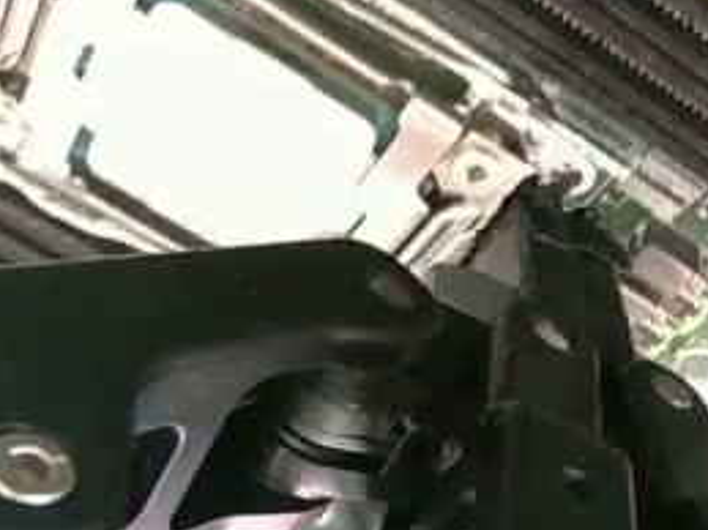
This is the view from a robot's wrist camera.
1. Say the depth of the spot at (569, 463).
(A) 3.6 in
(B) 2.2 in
(A)
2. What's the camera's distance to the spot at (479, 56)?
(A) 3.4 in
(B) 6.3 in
(B)
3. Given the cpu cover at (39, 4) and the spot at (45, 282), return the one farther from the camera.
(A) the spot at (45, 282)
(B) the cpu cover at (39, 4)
(B)
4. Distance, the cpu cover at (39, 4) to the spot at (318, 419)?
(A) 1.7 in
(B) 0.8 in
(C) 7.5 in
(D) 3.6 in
(D)
